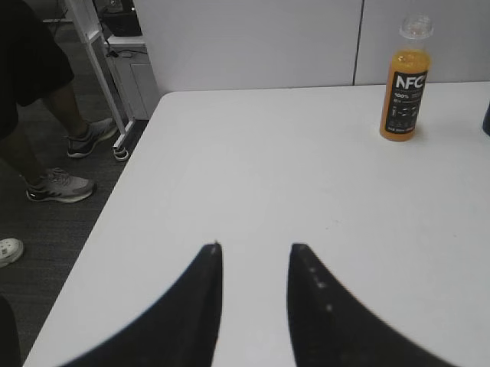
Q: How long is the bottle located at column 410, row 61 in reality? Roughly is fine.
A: 174 millimeters.
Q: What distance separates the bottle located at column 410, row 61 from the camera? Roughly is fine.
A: 501 millimeters.
